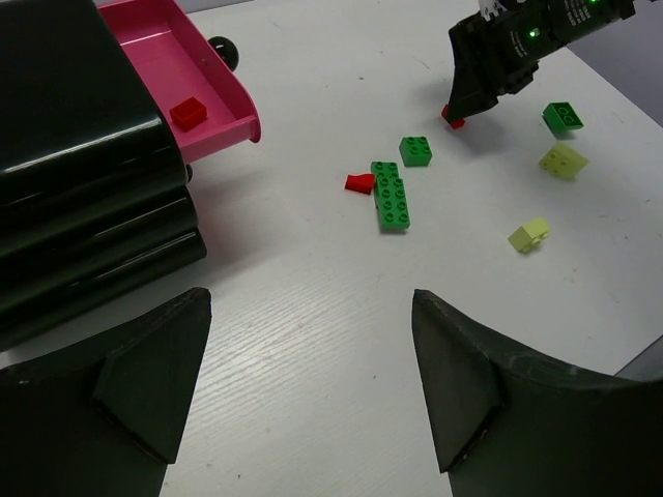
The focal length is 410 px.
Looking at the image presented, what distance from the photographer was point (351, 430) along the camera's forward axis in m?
0.360

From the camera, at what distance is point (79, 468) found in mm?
74

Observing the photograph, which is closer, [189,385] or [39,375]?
[39,375]

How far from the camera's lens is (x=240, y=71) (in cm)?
55.5

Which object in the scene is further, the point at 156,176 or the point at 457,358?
the point at 156,176

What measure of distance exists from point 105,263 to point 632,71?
0.833 m

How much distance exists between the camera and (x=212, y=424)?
0.347 meters

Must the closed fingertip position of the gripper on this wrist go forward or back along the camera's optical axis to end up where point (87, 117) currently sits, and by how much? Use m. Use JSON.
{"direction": "forward", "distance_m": 0.103}

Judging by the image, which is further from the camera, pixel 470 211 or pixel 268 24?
pixel 268 24

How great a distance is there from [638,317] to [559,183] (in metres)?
0.189

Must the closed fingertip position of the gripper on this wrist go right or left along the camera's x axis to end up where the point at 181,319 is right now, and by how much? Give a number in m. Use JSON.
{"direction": "left", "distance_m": 0.037}

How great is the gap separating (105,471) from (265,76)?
557 mm

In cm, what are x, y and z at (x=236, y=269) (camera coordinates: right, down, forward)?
(-8.9, 1.8, 41.7)

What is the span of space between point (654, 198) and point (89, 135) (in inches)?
26.21

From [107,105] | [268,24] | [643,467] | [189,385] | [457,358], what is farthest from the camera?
[268,24]

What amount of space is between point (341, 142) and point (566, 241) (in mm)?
302

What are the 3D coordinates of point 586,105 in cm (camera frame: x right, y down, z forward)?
(40.8, -22.9, 62.4)

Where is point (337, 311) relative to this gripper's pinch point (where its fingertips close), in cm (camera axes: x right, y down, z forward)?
(1.9, 4.3, 26.2)

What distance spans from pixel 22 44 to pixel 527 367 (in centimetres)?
35.5

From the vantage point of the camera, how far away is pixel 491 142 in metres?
0.556

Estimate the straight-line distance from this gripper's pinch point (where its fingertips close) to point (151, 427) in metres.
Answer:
0.067

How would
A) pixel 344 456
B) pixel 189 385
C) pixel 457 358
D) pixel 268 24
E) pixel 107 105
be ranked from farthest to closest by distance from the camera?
pixel 268 24 → pixel 344 456 → pixel 107 105 → pixel 189 385 → pixel 457 358

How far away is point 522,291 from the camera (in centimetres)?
45.1

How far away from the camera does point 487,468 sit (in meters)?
0.080

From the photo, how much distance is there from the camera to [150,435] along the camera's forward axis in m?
0.101

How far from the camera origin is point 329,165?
1.637 feet

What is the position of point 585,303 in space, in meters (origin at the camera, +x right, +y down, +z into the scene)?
(0.296, 0.058, 0.455)
